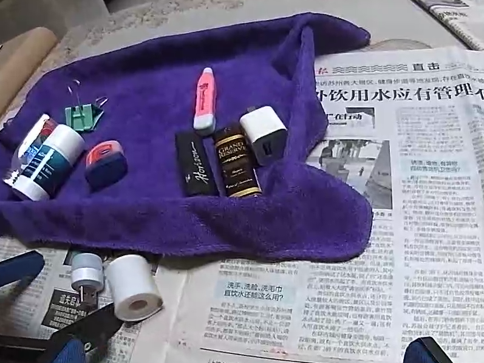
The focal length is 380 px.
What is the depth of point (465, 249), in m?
0.191
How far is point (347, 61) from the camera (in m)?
0.302
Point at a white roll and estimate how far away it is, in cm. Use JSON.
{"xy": [134, 292], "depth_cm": 20.7}
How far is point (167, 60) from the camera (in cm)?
35.2
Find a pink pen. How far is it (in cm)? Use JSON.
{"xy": [205, 87], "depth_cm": 30.5}
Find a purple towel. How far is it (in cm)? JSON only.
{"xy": [306, 213], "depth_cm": 20.6}
